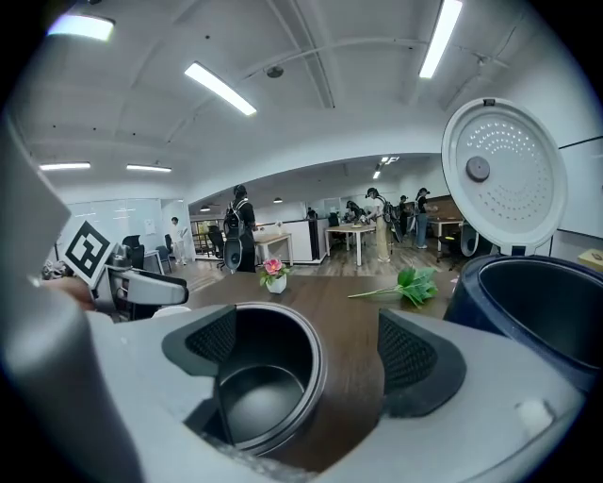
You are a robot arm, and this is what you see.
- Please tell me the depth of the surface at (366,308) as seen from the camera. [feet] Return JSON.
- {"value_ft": 1.3}
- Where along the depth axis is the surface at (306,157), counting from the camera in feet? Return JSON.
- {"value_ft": 8.9}
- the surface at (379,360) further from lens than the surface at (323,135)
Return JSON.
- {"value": false}
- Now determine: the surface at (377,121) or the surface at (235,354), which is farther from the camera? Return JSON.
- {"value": "surface at (377,121)"}
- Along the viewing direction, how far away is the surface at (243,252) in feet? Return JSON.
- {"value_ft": 6.7}
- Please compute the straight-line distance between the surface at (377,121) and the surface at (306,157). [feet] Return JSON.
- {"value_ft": 5.3}
